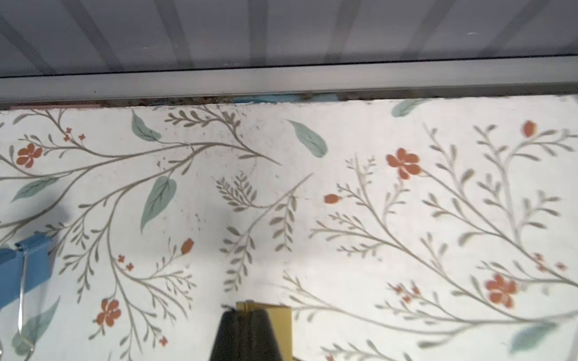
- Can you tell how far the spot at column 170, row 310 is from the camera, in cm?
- about 16 centimetres
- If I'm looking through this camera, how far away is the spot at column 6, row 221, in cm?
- about 16 centimetres
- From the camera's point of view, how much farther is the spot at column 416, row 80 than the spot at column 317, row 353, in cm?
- about 6 centimetres
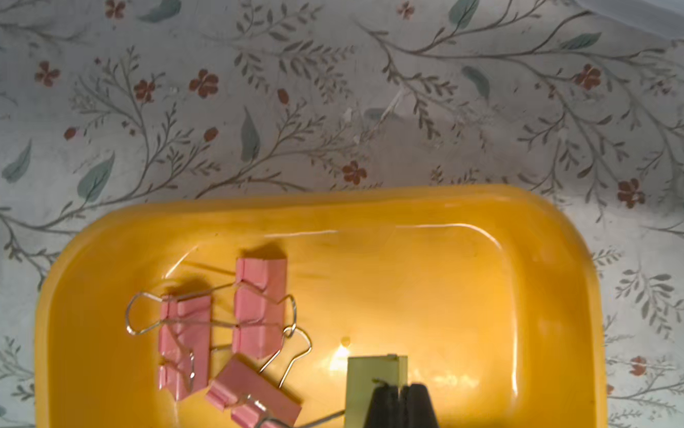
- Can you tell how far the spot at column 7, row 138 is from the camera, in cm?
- about 24 centimetres
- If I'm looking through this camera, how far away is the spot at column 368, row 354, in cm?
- about 21 centimetres
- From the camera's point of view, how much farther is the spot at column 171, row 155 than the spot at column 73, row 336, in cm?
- about 5 centimetres
